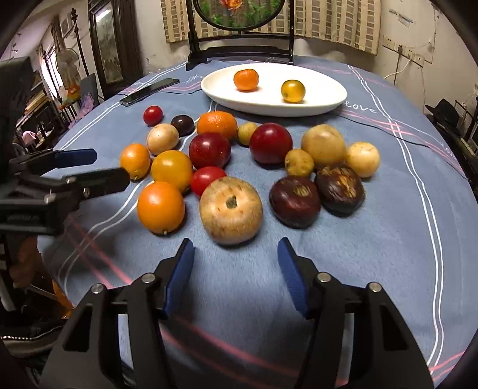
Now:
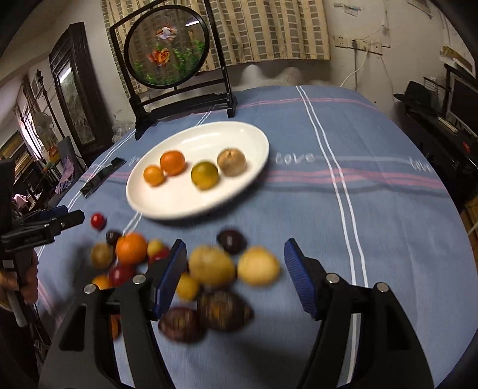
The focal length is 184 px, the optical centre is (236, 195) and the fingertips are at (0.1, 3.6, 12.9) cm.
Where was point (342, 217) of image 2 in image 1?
[402, 151]
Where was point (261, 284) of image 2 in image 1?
[367, 172]
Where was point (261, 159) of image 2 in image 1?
[341, 96]
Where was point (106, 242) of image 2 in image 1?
[171, 125]
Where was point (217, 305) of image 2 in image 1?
[343, 176]
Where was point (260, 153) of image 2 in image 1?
[339, 93]
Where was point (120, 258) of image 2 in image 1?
[202, 130]
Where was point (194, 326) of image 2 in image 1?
[317, 200]
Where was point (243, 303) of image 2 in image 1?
[359, 183]
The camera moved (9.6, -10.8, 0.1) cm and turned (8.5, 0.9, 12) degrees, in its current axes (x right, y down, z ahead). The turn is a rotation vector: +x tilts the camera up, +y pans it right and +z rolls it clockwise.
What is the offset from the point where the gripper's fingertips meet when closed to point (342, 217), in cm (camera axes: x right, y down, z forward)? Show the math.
Match in image 1: (402, 151)
Lens distortion: too large to triangulate
Estimated depth ≈ 19.0 cm
Right of the camera ≈ 12.5 cm
Down from the camera ≈ 2.5 cm
Offset = (right, down, depth) - fingertips = (12.5, 2.5, 19.0) - (0.1, 3.6, 12.9) = (12.4, -1.1, 6.1) cm
Would the fingertips close on that exact spot? no
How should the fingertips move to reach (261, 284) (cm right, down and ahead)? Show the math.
Match in image 1: (367, 172)
Lens distortion: too large to triangulate
Estimated depth ≈ 14.9 cm
Right of the camera ≈ 2.2 cm
Down from the camera ≈ 7.9 cm
Offset = (right, down, depth) - fingertips = (2.2, 7.9, 14.9) - (0.1, 3.6, 12.9) = (2.1, 4.3, 2.0) cm
Would the fingertips close on that exact spot? no
